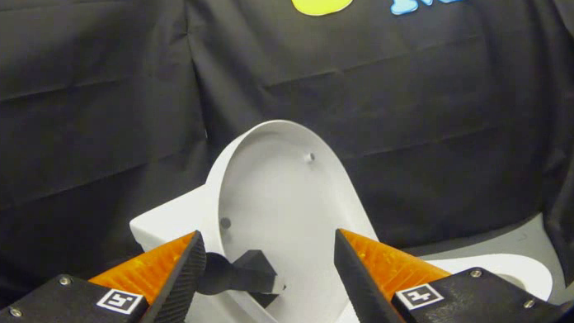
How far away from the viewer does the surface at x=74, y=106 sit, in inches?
28.2 in

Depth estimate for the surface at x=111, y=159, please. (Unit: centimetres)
83.5 cm

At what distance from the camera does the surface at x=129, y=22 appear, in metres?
0.843 m

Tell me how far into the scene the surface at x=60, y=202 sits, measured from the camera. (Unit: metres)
0.675 m

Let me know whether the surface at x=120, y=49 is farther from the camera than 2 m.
nope

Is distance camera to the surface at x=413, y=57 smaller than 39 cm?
nope

